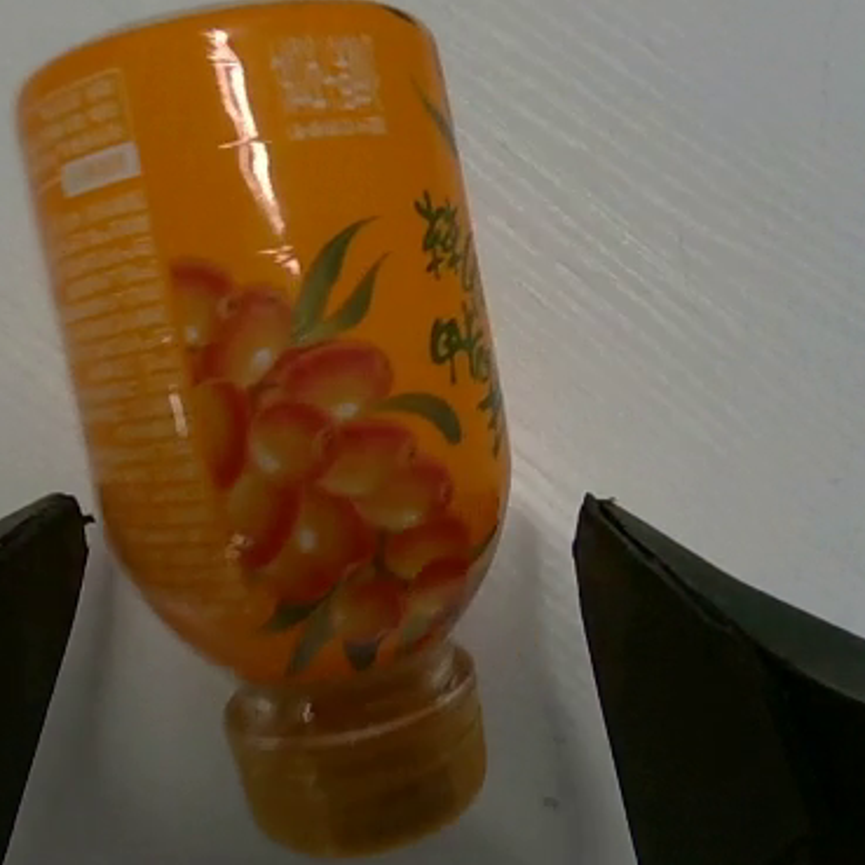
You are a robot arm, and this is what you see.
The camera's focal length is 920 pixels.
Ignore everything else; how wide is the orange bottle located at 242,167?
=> About 5.6 cm.
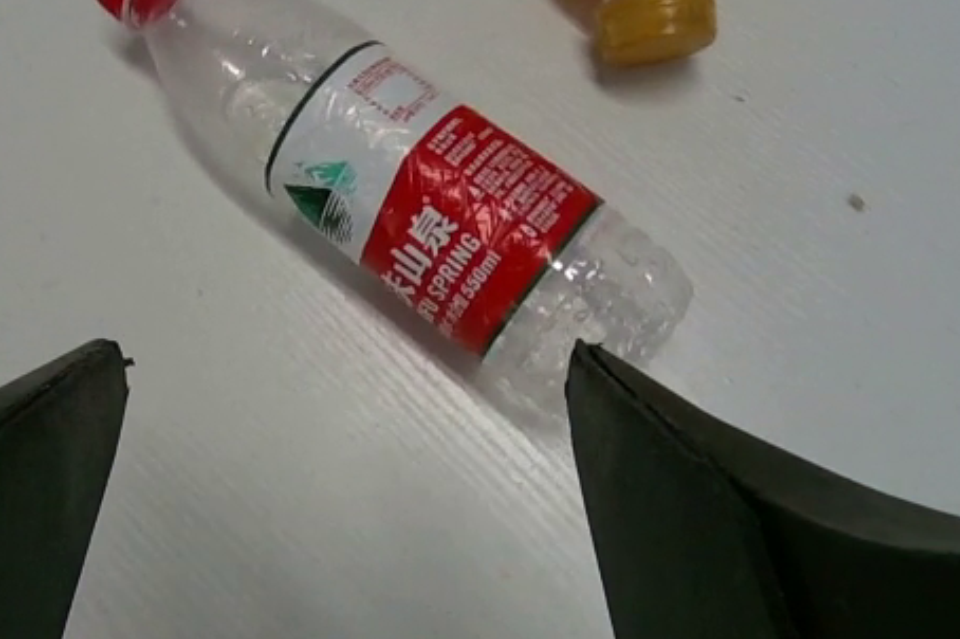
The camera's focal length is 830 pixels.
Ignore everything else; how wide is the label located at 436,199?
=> About 5.7 cm.
